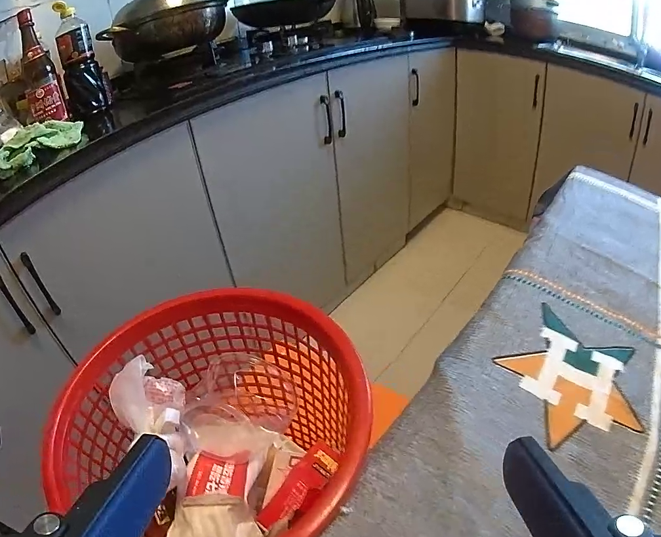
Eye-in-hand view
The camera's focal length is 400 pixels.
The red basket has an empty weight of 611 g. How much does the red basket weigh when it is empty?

611 g

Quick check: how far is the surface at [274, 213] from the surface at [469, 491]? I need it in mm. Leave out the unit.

837

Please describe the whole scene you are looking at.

I'm in a kitchen with pale cabinets under a dark countertop that turns a corner, with pans on the stove and bottles to the left. A red basket of discarded packaging is in front of me, next to a surface covered by a grey cloth with a star and a letter H. Light comes in from a window at the upper right.

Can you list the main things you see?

I see a red plastic basket holding wrappers and plastic, a grey cloth with a star design, cabinets, a dark countertop, bottles, a green cloth and pans on a stove.

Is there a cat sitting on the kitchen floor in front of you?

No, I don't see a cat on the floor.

